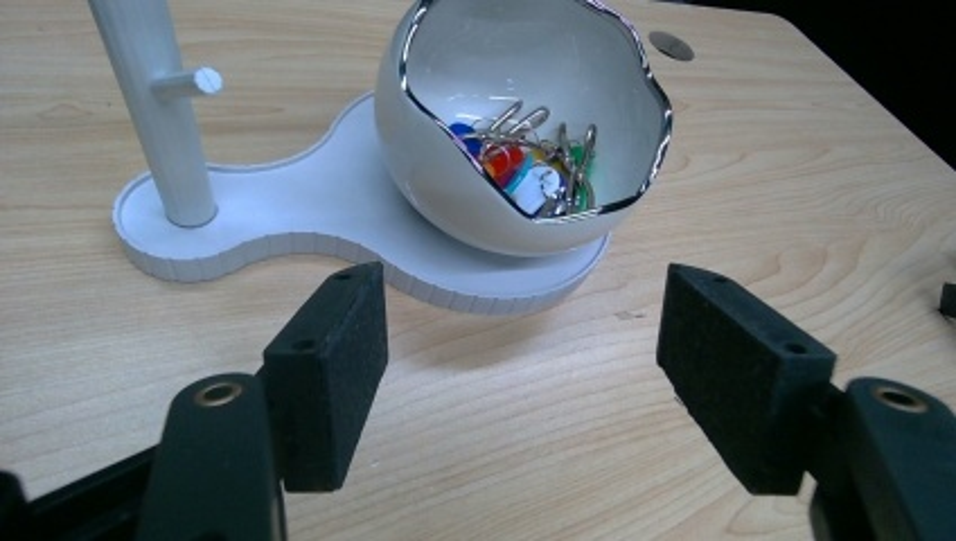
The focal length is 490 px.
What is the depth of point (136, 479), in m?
0.062
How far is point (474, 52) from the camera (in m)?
0.261
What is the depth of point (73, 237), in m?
0.209
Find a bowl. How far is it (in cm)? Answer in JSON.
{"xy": [521, 107], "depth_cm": 28.3}
